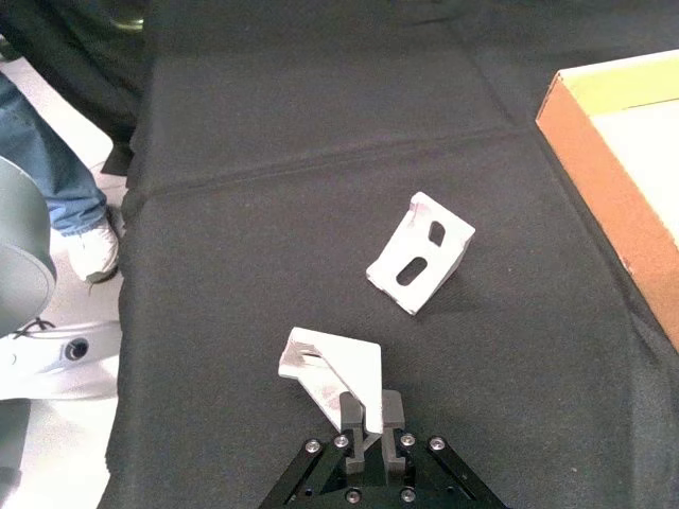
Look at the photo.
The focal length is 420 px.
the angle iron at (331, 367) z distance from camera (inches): 6.1
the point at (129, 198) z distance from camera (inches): 10.7
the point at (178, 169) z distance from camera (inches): 10.9
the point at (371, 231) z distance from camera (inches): 9.9
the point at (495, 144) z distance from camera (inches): 11.1
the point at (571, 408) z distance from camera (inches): 7.8
